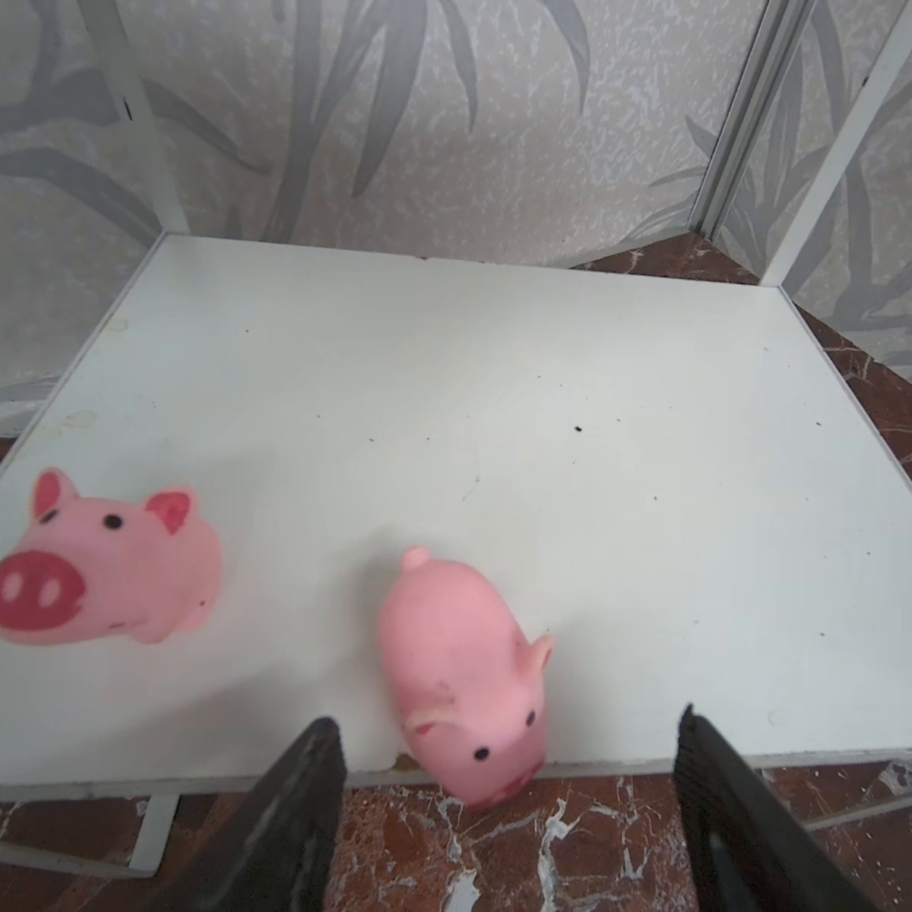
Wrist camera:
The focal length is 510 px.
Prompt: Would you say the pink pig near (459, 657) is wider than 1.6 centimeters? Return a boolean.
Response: True

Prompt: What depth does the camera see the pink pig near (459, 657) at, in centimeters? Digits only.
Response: 10.3

